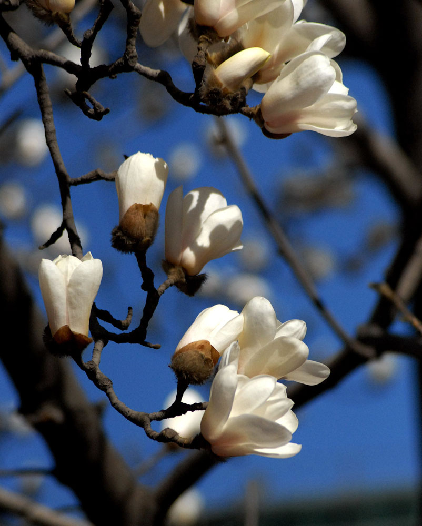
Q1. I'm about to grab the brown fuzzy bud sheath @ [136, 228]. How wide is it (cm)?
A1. Around 2.8 cm

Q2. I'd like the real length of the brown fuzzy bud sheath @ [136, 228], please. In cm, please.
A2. Around 4.2 cm

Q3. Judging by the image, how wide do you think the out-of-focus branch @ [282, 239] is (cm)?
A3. Around 1.4 cm

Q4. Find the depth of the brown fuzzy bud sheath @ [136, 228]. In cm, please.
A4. Around 65.2 cm

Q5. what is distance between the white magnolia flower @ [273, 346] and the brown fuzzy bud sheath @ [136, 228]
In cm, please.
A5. Around 13.4 cm

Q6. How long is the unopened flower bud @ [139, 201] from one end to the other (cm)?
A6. Around 7.1 cm

